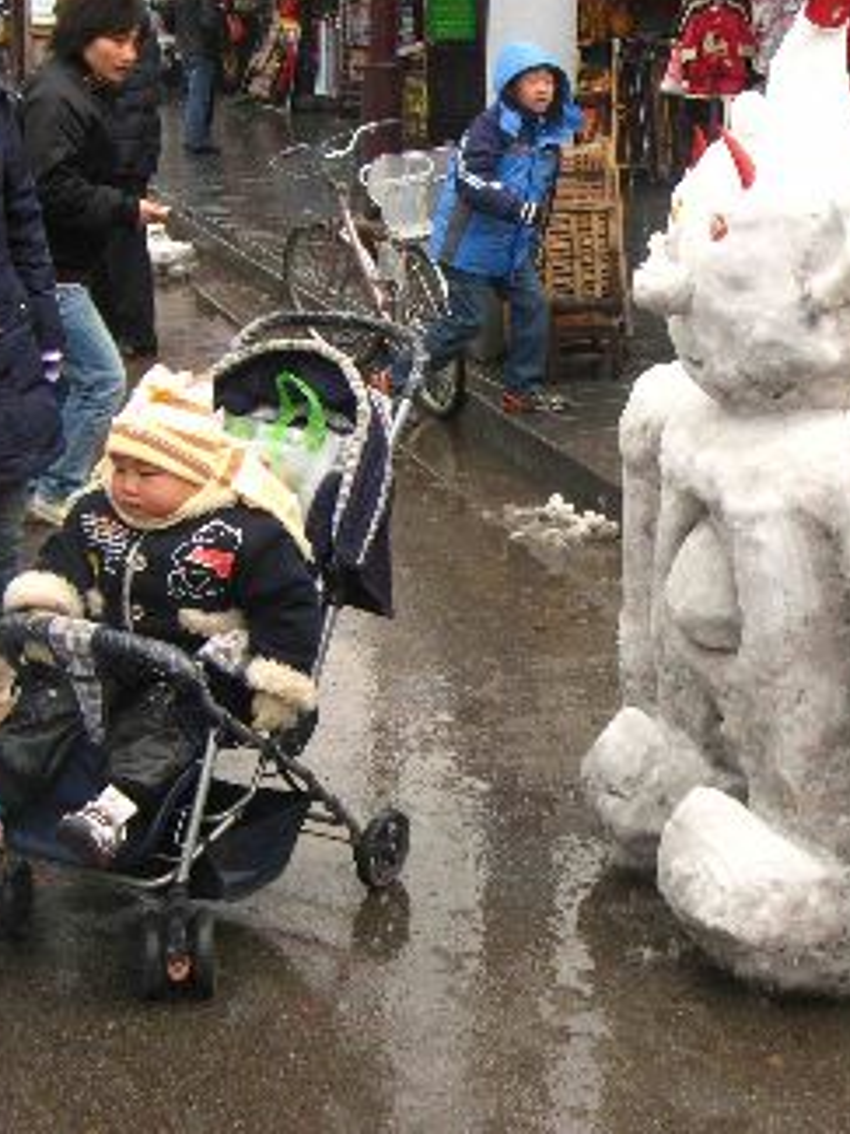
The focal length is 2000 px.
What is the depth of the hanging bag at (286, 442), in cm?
464.5
